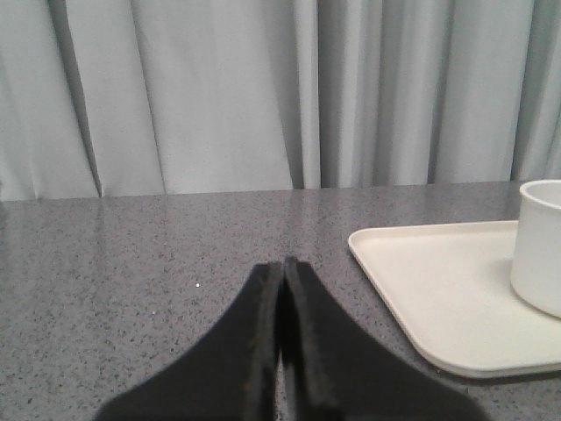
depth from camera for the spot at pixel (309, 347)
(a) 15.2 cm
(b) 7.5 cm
(b)
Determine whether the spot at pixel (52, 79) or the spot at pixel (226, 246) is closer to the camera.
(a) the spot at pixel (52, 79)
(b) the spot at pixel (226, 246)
(b)
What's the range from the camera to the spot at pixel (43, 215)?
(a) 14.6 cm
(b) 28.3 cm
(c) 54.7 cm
(c)
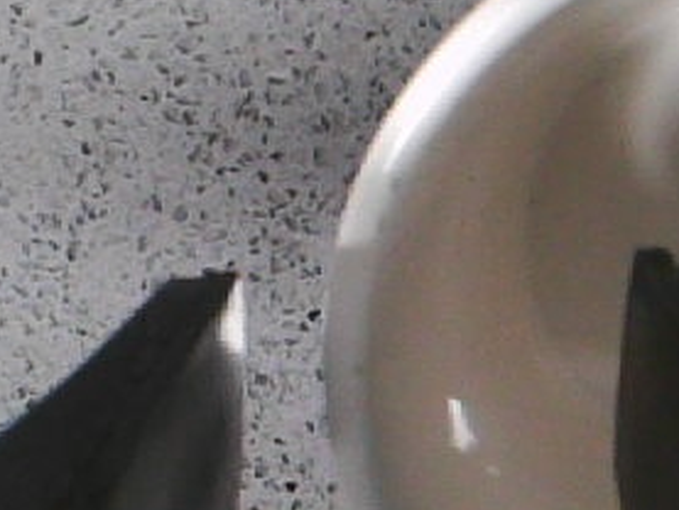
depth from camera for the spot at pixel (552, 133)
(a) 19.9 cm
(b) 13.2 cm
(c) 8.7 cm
(a)
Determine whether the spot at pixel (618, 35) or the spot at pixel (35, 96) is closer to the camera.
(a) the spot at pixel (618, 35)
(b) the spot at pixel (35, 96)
(a)
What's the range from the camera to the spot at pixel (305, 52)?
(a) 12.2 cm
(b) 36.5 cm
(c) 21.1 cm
(c)
